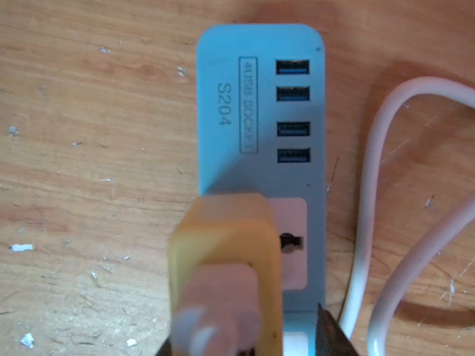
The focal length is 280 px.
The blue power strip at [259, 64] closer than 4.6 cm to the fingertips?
no
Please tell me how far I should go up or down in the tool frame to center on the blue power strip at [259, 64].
up 7.3 cm
